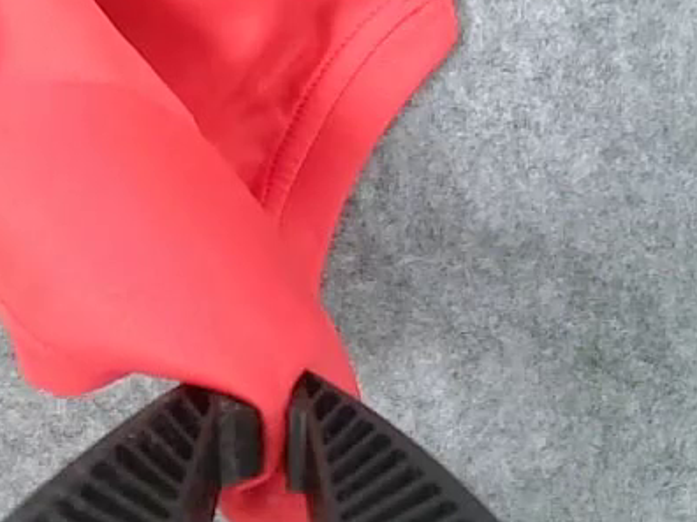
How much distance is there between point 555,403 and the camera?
29.0 cm

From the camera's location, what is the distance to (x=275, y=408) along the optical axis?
0.424 feet

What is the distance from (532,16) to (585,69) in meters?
0.026

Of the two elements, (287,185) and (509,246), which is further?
(509,246)

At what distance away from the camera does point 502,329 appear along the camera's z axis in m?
0.280

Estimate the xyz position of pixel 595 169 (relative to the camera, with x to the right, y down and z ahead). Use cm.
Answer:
(8.4, -3.1, 27.4)

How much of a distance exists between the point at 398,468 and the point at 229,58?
0.469ft

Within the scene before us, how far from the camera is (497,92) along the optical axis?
0.261 metres

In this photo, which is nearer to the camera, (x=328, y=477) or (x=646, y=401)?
(x=328, y=477)

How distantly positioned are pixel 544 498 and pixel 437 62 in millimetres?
164

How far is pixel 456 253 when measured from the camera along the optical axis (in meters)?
0.271

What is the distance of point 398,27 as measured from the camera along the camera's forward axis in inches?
9.60

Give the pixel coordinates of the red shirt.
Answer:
(131,183)

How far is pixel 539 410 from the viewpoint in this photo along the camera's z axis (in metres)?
0.289

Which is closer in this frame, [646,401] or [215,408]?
[215,408]

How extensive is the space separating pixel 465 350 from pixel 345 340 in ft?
0.141

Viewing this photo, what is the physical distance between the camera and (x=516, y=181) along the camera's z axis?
26.9 cm

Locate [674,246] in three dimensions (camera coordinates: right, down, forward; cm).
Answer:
(11.6, -0.5, 28.6)
